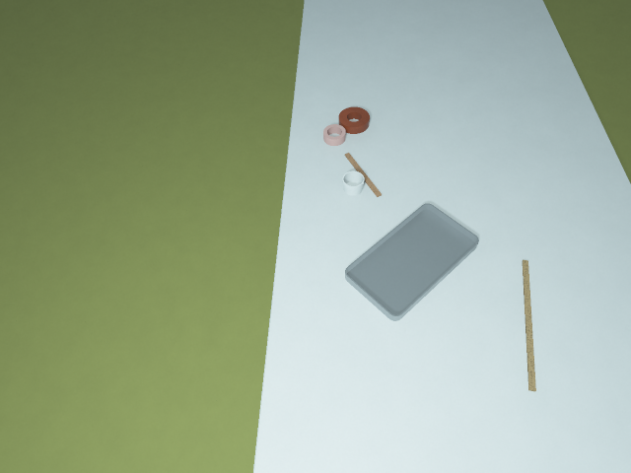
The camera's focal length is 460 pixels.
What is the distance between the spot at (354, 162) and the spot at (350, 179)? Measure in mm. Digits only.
54
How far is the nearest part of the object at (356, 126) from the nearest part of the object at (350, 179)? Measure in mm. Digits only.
139
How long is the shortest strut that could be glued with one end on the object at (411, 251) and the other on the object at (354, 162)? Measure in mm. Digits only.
79
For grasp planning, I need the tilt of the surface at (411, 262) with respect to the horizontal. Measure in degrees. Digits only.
0
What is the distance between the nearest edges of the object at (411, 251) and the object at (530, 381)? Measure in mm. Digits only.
79
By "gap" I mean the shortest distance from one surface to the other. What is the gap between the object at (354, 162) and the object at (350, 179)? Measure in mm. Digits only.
11
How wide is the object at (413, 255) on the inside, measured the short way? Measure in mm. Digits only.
120
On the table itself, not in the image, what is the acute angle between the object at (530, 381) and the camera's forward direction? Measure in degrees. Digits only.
15
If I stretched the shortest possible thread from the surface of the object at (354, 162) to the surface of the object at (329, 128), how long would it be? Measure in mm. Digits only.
32
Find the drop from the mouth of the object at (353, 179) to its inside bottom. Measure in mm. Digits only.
25
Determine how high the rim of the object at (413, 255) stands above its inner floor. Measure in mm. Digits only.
15
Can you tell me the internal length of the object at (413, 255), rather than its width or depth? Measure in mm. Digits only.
221
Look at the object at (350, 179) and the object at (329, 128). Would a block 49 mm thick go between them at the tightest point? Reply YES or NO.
YES
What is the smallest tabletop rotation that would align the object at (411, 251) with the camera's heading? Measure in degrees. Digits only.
51
